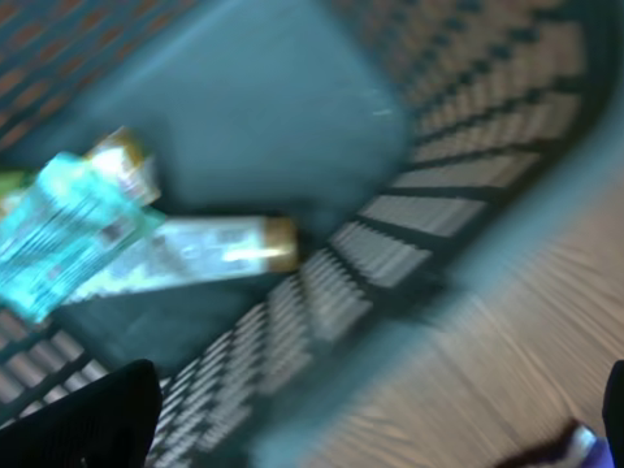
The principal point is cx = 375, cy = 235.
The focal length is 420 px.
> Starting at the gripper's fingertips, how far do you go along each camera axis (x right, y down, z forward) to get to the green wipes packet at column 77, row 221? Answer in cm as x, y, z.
(-22.2, -4.4, 21.8)
